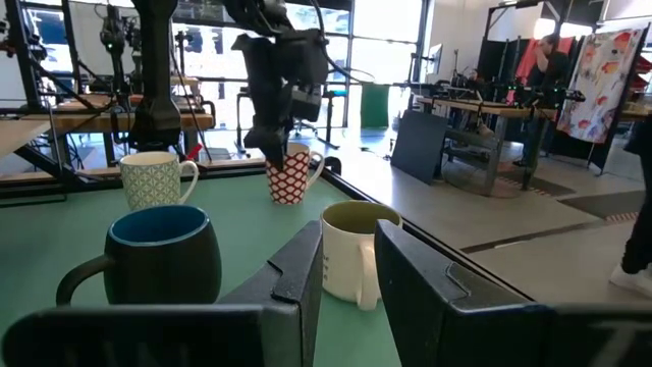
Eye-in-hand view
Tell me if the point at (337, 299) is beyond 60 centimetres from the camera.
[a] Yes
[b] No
[b]
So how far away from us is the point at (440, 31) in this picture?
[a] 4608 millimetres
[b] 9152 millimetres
[a]
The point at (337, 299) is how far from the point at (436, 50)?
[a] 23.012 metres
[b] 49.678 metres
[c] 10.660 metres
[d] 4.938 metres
[d]
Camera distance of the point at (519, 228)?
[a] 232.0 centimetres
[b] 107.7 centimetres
[a]
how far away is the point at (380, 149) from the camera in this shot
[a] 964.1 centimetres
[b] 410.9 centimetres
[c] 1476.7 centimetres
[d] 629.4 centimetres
[b]
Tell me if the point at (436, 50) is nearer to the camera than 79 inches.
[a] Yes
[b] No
[b]
